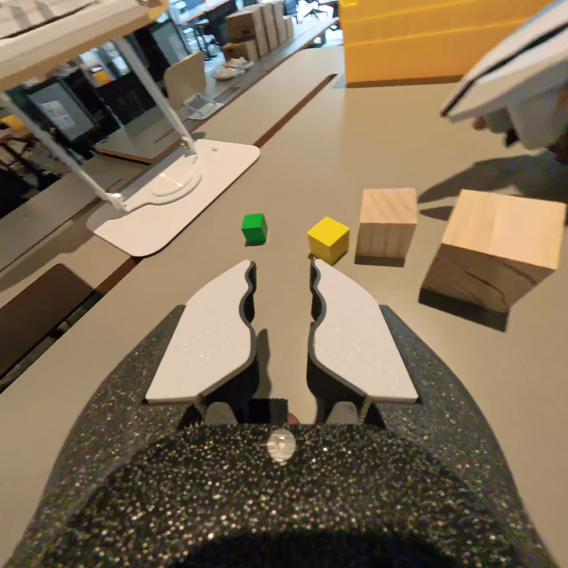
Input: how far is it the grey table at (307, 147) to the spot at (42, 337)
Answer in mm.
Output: 368 mm.
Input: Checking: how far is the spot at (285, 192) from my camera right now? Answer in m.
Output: 0.279 m.
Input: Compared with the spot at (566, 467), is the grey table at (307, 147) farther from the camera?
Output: Yes.
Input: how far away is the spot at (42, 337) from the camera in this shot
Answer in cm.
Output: 23.1 cm.
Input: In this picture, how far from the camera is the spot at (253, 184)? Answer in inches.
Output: 11.9 in.
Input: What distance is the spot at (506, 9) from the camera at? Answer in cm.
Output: 27.9 cm.
